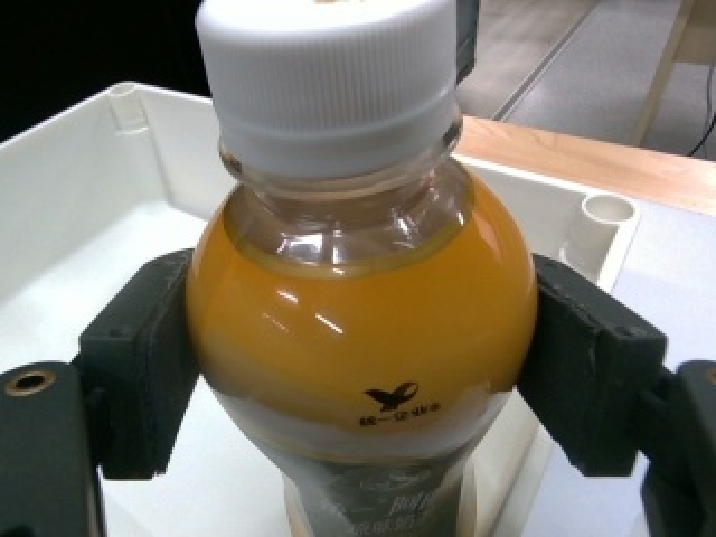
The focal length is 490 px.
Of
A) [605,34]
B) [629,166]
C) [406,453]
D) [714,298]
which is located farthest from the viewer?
[605,34]

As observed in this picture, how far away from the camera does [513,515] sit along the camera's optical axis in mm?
108

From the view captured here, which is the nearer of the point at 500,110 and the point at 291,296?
the point at 291,296

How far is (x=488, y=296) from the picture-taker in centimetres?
7.3

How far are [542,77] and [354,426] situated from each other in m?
2.23

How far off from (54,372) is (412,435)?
51mm

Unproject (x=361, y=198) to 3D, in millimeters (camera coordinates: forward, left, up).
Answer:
(67, 0, 10)

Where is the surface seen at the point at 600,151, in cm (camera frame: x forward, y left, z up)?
(38.1, -18.4, 8.9)

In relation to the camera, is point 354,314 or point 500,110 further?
point 500,110

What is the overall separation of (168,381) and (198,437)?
0.15 metres

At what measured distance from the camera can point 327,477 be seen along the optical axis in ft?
0.27

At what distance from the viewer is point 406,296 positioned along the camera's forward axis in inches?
2.67

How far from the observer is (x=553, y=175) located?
364 mm

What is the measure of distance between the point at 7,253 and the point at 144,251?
7.4 cm

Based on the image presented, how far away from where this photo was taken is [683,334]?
23.1 cm

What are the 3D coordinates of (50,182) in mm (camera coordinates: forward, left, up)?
(272, 180, 51)

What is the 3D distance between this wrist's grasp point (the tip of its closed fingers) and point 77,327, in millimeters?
215

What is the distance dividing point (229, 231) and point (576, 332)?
58 millimetres

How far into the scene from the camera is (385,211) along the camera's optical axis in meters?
0.07

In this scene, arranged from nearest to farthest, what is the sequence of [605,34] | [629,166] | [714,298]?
[714,298]
[629,166]
[605,34]

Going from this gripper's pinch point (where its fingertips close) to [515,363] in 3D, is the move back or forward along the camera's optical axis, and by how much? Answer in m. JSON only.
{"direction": "back", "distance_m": 0.033}

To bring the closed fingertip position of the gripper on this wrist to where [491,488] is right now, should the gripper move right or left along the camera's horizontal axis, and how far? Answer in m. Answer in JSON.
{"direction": "right", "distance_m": 0.047}

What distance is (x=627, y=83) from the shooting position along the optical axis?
1.89 meters

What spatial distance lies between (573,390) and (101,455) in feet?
0.24

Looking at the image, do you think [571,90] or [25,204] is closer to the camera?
[25,204]

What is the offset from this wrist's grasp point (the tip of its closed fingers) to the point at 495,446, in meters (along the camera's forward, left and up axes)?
(0.079, -0.052, -0.062)

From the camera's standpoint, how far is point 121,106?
11.45 inches
